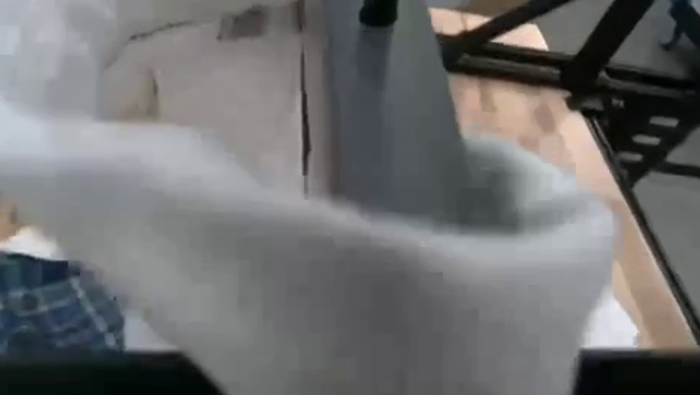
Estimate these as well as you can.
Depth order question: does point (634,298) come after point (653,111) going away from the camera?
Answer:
No.
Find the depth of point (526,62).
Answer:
77.6 centimeters.
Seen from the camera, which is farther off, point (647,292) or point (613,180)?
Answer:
Point (613,180).
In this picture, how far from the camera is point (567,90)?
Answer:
78.8 centimeters.
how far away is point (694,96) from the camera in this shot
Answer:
79.4 centimeters.
